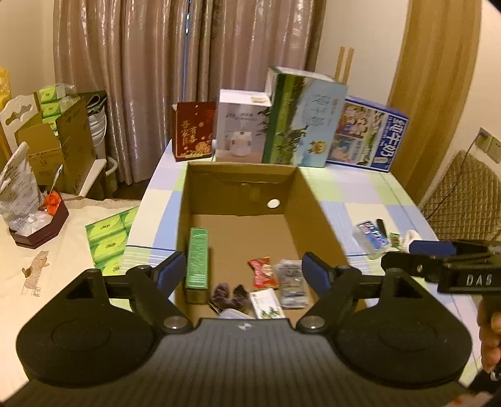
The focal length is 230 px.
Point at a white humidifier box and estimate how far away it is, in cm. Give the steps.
Position in the image: (240, 125)
Edges: (216, 124), (265, 128)
Apparent size = sqrt((265 - 216)**2 + (128 - 124)**2) = 49 px
True size ~ 13.1 cm
Depth = focal length * true size / apparent size = 230 * 13.1 / 49 = 61.5 cm
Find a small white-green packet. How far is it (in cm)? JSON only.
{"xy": [266, 302], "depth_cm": 32.9}
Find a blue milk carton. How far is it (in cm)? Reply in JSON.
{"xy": [366, 134], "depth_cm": 67.0}
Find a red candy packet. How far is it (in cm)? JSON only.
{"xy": [264, 272], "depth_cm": 38.6}
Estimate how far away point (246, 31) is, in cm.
116.2
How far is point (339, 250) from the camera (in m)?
0.297
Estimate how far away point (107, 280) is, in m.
0.083
